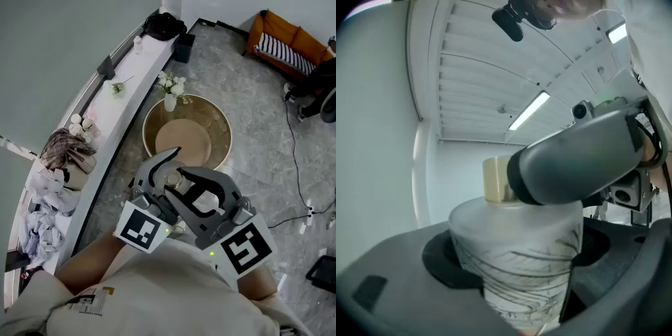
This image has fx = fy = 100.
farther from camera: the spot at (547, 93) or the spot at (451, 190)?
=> spot at (451, 190)
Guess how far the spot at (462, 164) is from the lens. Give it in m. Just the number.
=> 2.77
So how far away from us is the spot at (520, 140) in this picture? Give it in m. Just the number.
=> 3.66
